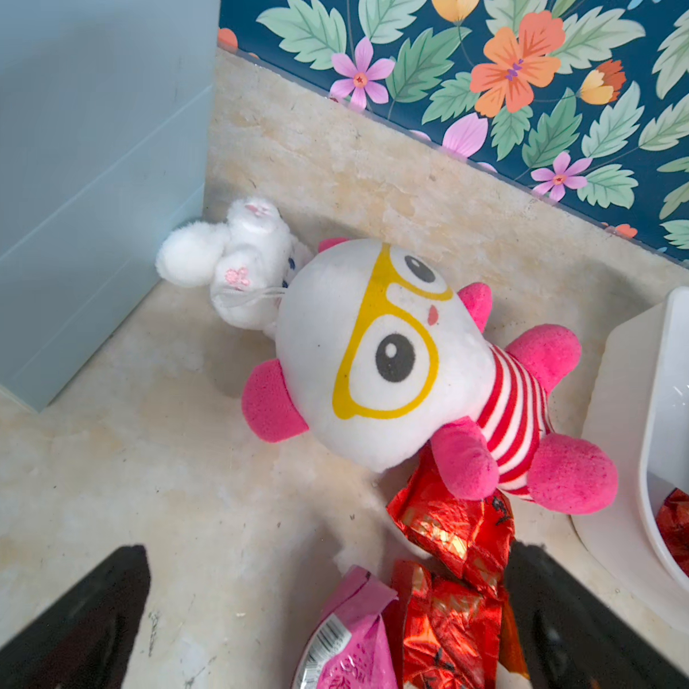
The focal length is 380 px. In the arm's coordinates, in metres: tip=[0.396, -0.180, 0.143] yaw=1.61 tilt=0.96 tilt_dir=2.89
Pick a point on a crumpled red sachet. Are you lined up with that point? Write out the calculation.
Crumpled red sachet: at (453, 525)
Where the gripper would land if lowered straight down: (245, 549)
Error right in the image ~ 0.109 m
Error up in the image ~ 0.011 m
Image right, in the arm's axes = (cos(yaw), sin(yaw)) = (cos(1.61), sin(1.61)) = (-0.039, 0.999)
Image up, in the arm's axes = (-sin(yaw), cos(yaw)) = (-0.999, -0.039)
Move = error right * image right + error up * image up = 0.109 * (-0.039, 0.999) + 0.011 * (-0.999, -0.039) = (-0.015, 0.108) m
New position = tip + move = (0.396, -0.180) + (-0.015, 0.108) = (0.381, -0.072) m
Length of the move = sqrt((-0.015)**2 + 0.108**2) = 0.109 m
Lined up (within 0.02 m)? 0.109 >= 0.02, so no
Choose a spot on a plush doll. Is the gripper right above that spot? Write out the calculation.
Plush doll: at (399, 358)
Where the gripper would land if lowered straight down: (245, 549)
Error right in the image ~ 0.049 m
Error up in the image ~ 0.077 m
Image right, in the arm's axes = (cos(yaw), sin(yaw)) = (cos(1.61), sin(1.61)) = (-0.039, 0.999)
Image up, in the arm's axes = (-sin(yaw), cos(yaw)) = (-0.999, -0.039)
Move = error right * image right + error up * image up = 0.049 * (-0.039, 0.999) + 0.077 * (-0.999, -0.039) = (-0.079, 0.046) m
New position = tip + move = (0.396, -0.180) + (-0.079, 0.046) = (0.317, -0.134) m
Length of the move = sqrt((-0.079)**2 + 0.046**2) = 0.091 m
Lined up (within 0.02 m)? 0.091 >= 0.02, so no
